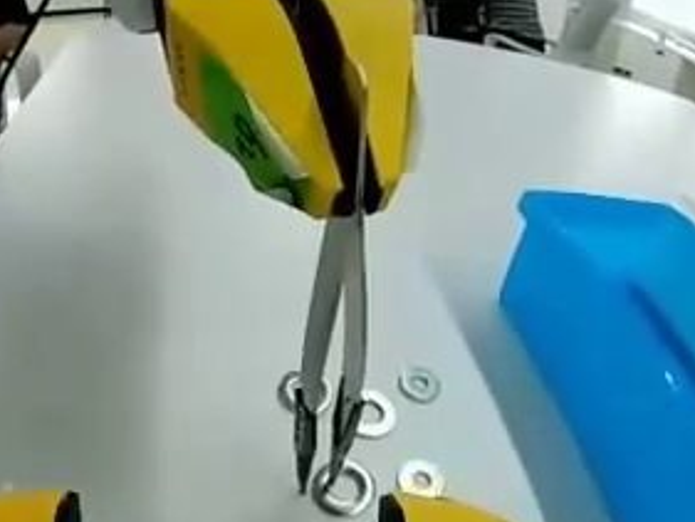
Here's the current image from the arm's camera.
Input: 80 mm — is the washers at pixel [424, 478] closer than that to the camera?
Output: no
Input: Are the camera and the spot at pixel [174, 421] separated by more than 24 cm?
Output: no
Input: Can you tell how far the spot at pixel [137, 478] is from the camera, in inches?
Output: 5.4 in
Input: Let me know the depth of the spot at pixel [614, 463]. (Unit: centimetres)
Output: 15.9 cm
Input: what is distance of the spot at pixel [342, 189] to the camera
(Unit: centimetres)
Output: 7.9 cm
